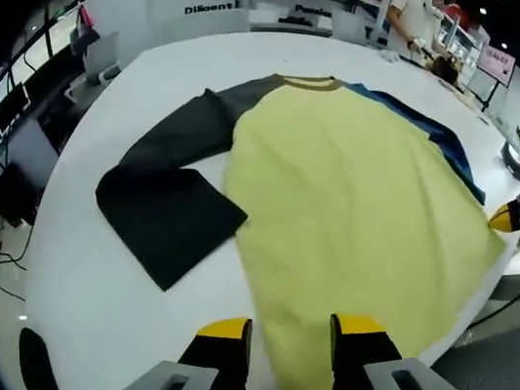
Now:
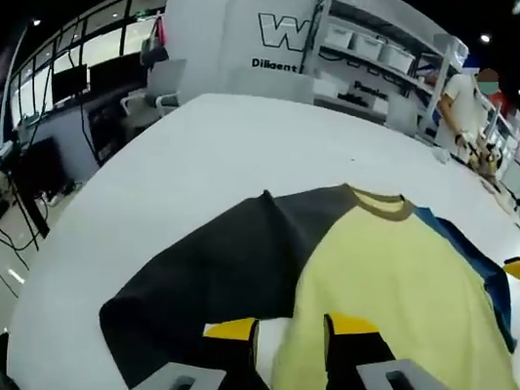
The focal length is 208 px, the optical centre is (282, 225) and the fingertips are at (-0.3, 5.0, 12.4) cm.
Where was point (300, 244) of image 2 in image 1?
[235, 110]
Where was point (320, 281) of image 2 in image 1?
[255, 129]
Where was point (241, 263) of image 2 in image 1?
[192, 130]
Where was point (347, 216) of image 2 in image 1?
[276, 91]
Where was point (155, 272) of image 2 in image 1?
[131, 153]
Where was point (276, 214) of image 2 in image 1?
[216, 100]
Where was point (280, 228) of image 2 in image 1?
[219, 106]
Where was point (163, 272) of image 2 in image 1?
[136, 152]
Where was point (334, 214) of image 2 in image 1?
[264, 91]
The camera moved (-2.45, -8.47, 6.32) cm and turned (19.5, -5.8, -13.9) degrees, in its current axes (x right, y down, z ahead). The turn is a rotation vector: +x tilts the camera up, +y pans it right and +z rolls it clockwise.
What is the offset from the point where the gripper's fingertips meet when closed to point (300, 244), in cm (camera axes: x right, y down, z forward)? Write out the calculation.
Match in image 1: (235, 110)
Lens distortion: too large to triangulate
Depth by eye ≈ 20.4 cm
Right of the camera = (x - centre x) × depth / focal length = (300 - 282) × 20.4 / 208 = 1.8 cm
Down from the camera = (y - centre y) × depth / focal length = (244 - 225) × 20.4 / 208 = 1.9 cm
Offset = (right, down, depth) - fingertips = (1.8, 1.9, 20.4) - (-0.3, 5.0, 12.4) = (2.1, -3.1, 8.0) cm
Between the fingers? no
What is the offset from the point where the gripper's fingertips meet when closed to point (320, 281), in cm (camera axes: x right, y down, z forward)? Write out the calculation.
Match in image 1: (255, 129)
Lens distortion: too large to triangulate
Depth by eye ≈ 17.7 cm
Right of the camera ≈ 3.4 cm
Down from the camera ≈ 5.0 cm
Offset = (right, down, depth) - fingertips = (3.4, 5.0, 17.7) - (-0.3, 5.0, 12.4) = (3.7, 0.0, 5.3) cm
Between the fingers? no
